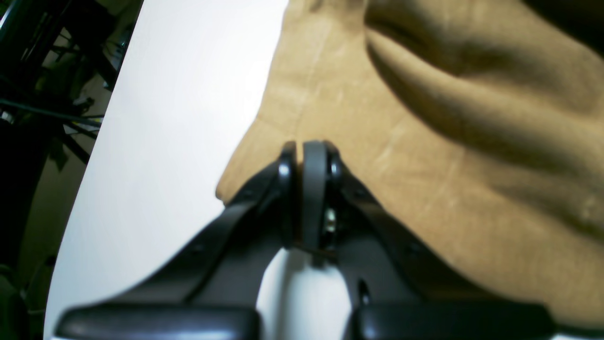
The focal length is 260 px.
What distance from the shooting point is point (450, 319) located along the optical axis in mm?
40

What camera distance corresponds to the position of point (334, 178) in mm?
98

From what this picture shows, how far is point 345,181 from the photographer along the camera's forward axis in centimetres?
9.5

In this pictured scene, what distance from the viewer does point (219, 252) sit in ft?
0.20

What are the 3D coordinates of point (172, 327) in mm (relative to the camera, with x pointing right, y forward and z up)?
(-20, 38, -23)

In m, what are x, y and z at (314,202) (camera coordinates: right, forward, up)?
(0.003, 0.099, -0.011)

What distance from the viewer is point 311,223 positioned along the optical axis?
0.10m

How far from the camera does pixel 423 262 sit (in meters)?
0.06

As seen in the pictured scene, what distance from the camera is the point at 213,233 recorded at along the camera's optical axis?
0.07 meters

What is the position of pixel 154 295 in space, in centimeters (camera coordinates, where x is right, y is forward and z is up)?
(-2.9, 4.9, -2.4)

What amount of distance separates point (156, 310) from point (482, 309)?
0.170 ft

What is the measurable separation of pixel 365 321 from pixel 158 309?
0.106 ft

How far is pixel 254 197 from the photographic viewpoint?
0.09 metres

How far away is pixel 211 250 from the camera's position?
6.1 cm
